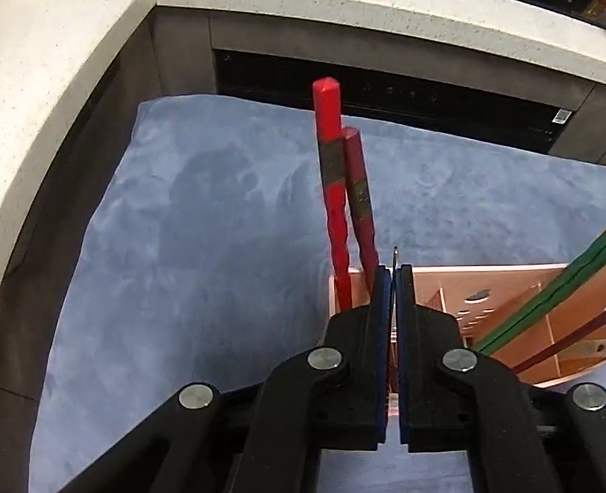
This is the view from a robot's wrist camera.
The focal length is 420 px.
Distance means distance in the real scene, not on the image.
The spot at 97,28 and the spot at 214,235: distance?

Approx. 28.7 centimetres

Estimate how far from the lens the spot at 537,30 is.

Approx. 44.2 centimetres

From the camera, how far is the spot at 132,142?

Approx. 40.2 centimetres

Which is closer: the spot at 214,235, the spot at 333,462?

The spot at 333,462

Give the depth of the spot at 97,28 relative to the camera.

Approx. 39.7 centimetres

